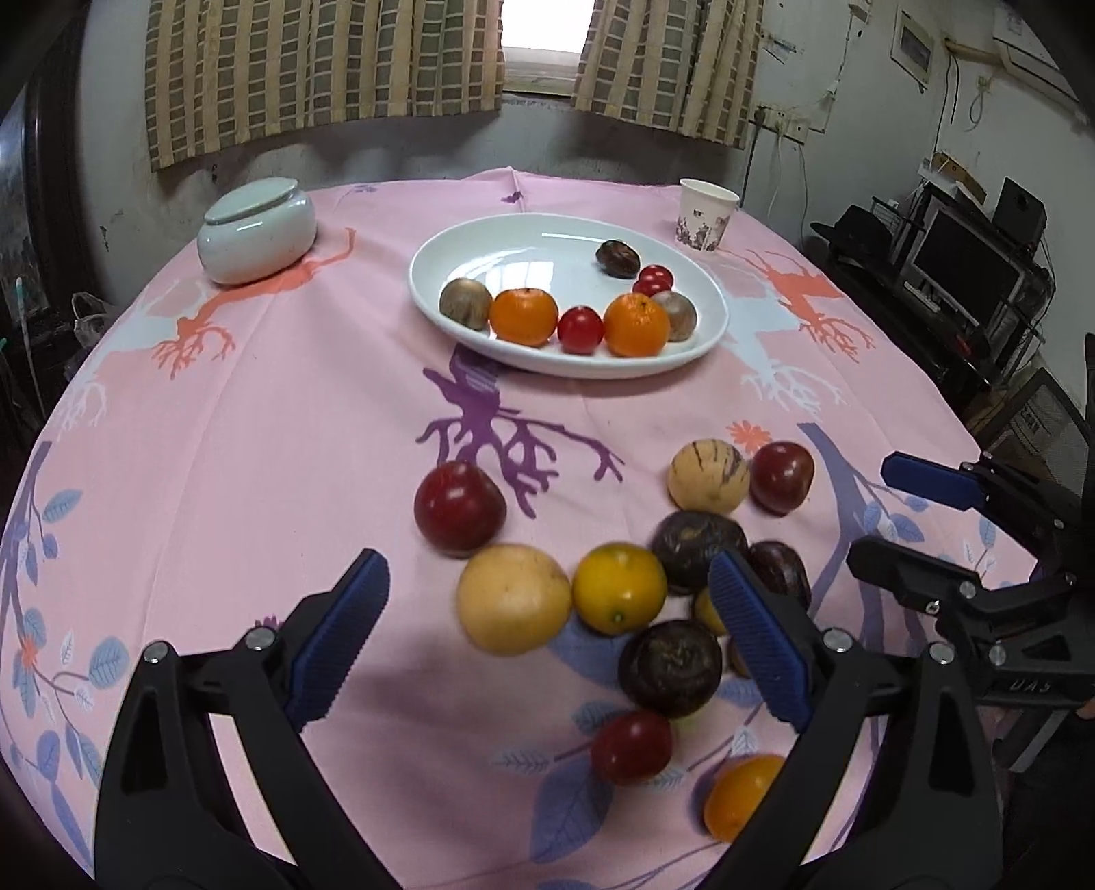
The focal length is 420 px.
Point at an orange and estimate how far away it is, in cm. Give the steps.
Position in the image: (522, 313)
Edges: (491, 308), (556, 322)
Apparent span = sqrt((556 - 491)^2 + (322 - 308)^2) = 66 px
Actual span: about 4.3 cm
Depth = focal length * actual span / apparent span = 420 * 4.3 / 66 = 27.4 cm
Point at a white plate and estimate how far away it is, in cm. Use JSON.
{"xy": [549, 251], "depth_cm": 38.2}
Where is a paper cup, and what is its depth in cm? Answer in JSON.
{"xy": [709, 205], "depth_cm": 39.2}
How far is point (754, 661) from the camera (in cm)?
7.8
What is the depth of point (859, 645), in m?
0.06
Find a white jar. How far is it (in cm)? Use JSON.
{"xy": [260, 226], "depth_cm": 29.3}
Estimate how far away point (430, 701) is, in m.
0.14
